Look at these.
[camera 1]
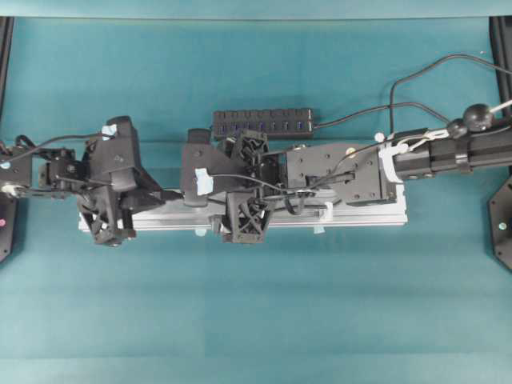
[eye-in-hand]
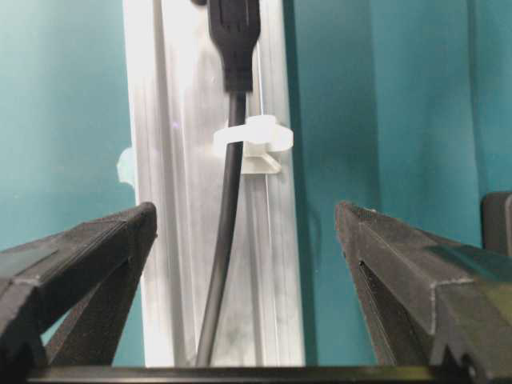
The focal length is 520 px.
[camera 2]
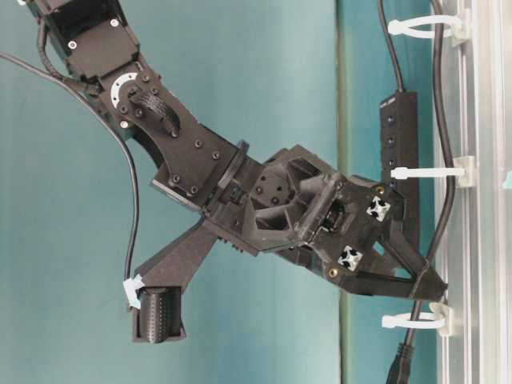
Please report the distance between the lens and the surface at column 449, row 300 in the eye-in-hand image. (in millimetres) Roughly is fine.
80 millimeters
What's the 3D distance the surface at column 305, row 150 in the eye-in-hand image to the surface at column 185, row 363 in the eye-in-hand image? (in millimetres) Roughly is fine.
102 millimeters
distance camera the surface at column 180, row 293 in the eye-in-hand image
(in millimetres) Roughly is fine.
207 millimeters
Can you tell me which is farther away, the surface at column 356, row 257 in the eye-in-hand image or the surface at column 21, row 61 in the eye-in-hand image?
the surface at column 21, row 61 in the eye-in-hand image
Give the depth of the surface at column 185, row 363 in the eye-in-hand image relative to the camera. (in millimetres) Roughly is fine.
205 millimeters
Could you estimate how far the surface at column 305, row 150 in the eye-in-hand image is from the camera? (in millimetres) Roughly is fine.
229 millimeters
